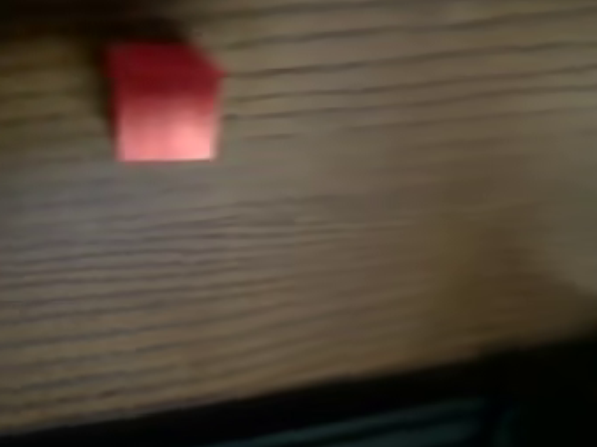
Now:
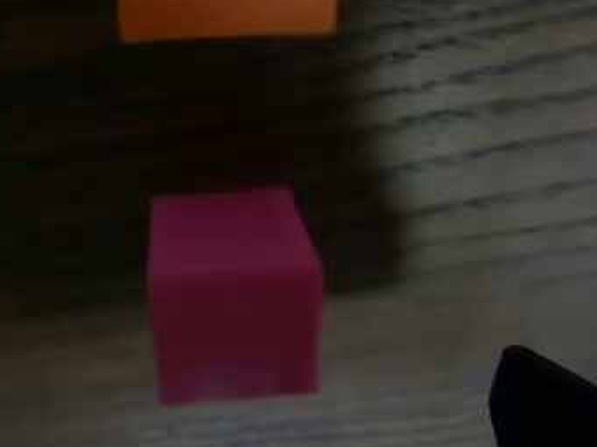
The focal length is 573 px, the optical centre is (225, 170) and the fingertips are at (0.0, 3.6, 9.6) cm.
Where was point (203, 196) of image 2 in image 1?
[142, 44]
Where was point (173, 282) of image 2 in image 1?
[132, 78]
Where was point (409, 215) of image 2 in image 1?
[264, 72]
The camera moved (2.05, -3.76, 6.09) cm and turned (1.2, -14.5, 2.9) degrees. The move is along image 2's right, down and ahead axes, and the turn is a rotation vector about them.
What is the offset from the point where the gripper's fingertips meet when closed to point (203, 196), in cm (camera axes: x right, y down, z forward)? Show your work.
In image 1: (142, 44)
Lens distortion: small
Without the rotation = (142, 44) rotated by (-1.2, 14.5, -2.9) degrees = (282, 58)
Shift in y = 58 - 196 = -138 px
Pixels from centre = 58 - 170 = -112 px
Depth = (focal length × move down - pixels from centre × move ahead) / shift = (573 × (-3.76) - (-112) × 6.09) / (-138) = (-2154.48 - (-682.08)) / (-138) = -1472.4 / (-138) = 10.7 cm
Right of the camera = (x - centre x) × depth / focal length = (203 - 225) × 10.7 / 573 = -0.4 cm
Down from the camera = (y - centre y) × depth / focal length = (196 - 170) × 10.7 / 573 = 0.5 cm
From the fingertips = (right, down, depth) - fingertips = (-0.4, 0.5, 10.7) - (0.0, 3.6, 9.6) = (-0.4, -3.1, 1.1) cm
Between the fingers? no
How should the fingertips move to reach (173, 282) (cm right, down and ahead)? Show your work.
In image 1: (132, 78)
Lens distortion: small
Without the rotation = (132, 78) rotated by (-1.2, 14.5, -2.9) degrees = (274, 92)
Shift in y = 92 - 282 = -190 px
Pixels from centre = 92 - 170 = -78 px
Depth = (focal length × move down - pixels from centre × move ahead) / shift = (573 × (-3.76) - (-78) × 6.09) / (-190) = (-2154.48 - (-475.02)) / (-190) = -1679.46 / (-190) = 8.8 cm
Right of the camera = (x - centre x) × depth / focal length = (173 - 225) × 8.8 / 573 = -0.8 cm
Down from the camera = (y - centre y) × depth / focal length = (282 - 170) × 8.8 / 573 = 1.7 cm
From the fingertips = (right, down, depth) - fingertips = (-0.8, 1.7, 8.8) - (0.0, 3.6, 9.6) = (-0.8, -1.9, -0.8) cm
Between the fingers? no
